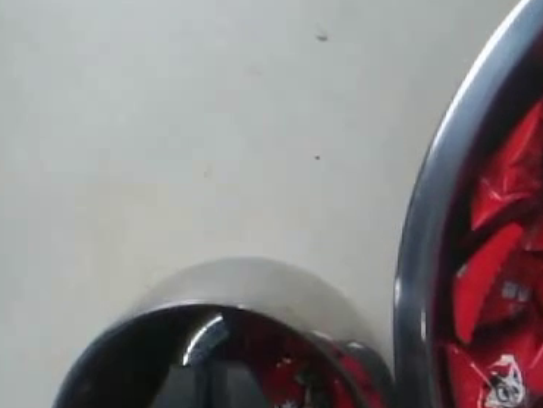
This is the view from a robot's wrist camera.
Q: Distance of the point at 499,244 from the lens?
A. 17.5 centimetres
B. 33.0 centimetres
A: A
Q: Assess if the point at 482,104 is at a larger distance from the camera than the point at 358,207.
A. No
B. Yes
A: A
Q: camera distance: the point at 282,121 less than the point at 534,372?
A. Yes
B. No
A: B
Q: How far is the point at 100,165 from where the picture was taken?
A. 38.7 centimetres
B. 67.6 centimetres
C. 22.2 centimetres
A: C
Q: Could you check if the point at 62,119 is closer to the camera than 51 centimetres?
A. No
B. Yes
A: B
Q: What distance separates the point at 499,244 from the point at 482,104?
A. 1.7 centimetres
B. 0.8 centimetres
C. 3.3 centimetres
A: C
